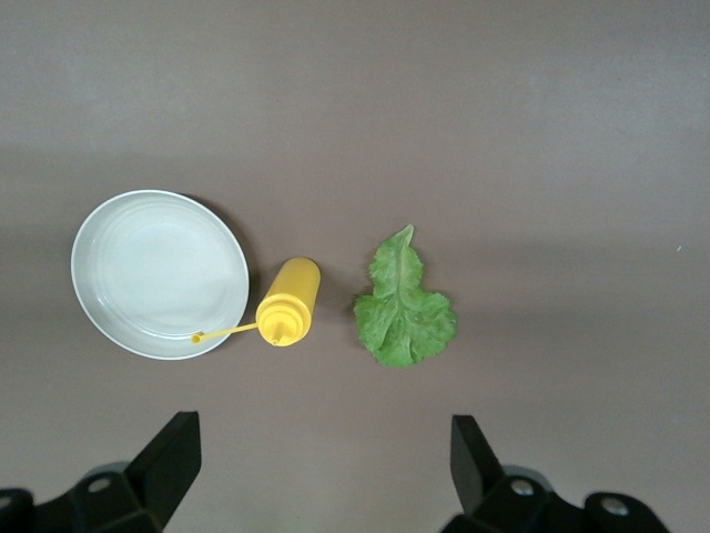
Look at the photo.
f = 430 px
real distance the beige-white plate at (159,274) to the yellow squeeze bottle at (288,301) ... 8.5 in
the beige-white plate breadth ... 7.9 in
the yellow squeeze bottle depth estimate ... 14.6 in
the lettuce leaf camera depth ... 19.7 in
